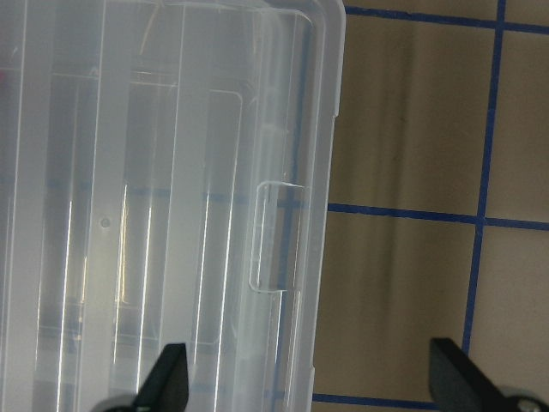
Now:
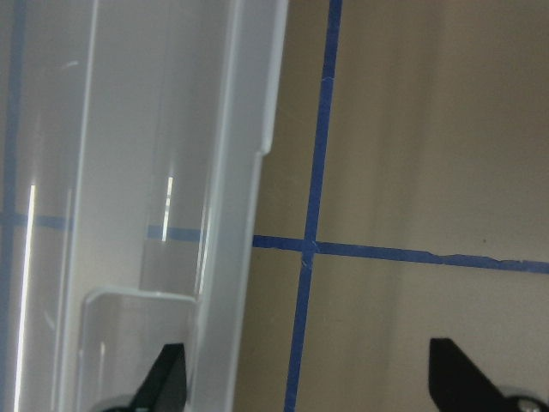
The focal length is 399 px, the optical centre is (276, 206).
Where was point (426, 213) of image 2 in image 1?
out of view
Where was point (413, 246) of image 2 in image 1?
out of view
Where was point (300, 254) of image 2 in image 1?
[474, 226]
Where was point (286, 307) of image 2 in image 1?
[465, 262]
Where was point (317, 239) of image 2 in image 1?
[486, 216]
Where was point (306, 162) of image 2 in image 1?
[478, 164]
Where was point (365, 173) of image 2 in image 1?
[518, 171]
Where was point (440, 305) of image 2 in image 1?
out of view
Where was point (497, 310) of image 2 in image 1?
out of view
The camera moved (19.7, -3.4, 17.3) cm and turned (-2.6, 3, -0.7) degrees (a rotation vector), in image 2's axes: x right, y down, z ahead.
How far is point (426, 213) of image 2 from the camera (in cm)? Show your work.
In image 1: out of view, so can't triangulate
Depth ≈ 33.2 cm
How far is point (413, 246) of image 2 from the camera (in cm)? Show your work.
In image 1: out of view, so can't triangulate
Depth ≈ 33.4 cm
